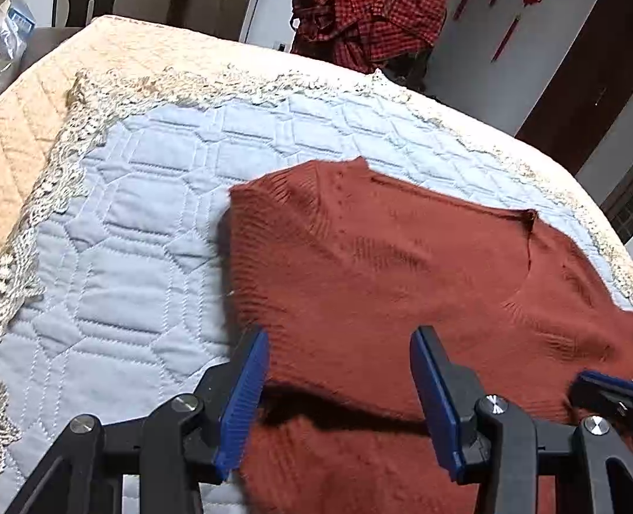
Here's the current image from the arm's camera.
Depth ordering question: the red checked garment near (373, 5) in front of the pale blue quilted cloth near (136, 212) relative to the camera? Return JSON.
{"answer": false}
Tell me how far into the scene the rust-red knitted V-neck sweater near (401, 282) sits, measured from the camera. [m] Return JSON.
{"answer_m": 0.212}
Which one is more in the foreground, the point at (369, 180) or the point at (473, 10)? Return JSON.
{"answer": "point at (369, 180)"}
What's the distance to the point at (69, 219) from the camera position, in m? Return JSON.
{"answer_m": 0.171}
